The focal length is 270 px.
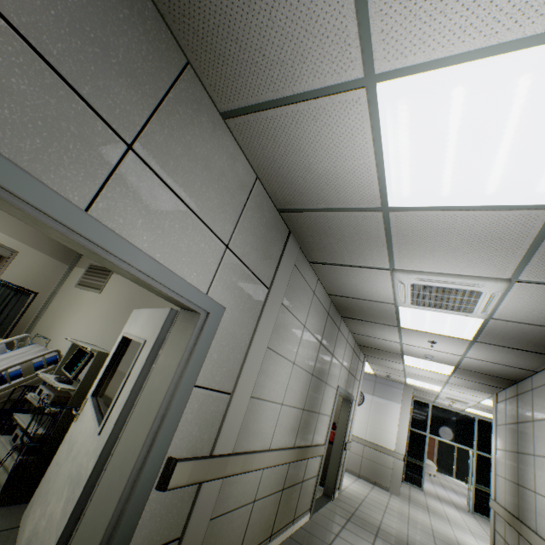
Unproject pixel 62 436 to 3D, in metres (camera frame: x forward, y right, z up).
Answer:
(2.77, -2.14, -1.67)

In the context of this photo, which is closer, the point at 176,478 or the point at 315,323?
the point at 176,478

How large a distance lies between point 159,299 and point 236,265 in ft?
7.33

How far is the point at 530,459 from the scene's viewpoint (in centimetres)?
429

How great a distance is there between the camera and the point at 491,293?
2646mm

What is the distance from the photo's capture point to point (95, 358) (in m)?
2.98

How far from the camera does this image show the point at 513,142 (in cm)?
142

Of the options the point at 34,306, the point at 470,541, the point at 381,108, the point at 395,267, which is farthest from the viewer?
the point at 470,541

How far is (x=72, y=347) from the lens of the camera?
3293mm

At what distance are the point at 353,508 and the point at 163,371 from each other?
21.3 feet

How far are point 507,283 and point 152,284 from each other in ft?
9.73

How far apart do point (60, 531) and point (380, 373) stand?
9324mm

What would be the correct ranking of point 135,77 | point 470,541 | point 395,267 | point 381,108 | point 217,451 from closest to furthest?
1. point 135,77
2. point 381,108
3. point 217,451
4. point 395,267
5. point 470,541

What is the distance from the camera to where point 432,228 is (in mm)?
2191

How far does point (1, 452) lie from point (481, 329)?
5.59 meters

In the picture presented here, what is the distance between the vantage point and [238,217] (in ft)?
7.12

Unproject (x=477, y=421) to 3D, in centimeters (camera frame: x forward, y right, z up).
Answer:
(1096, 824, -601)

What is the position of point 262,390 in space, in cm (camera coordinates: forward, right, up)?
(279, -10, -121)

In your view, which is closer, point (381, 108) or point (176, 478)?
point (381, 108)

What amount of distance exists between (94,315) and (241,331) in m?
3.31

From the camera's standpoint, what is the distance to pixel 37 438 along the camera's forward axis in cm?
273

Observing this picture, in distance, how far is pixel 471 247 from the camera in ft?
7.35
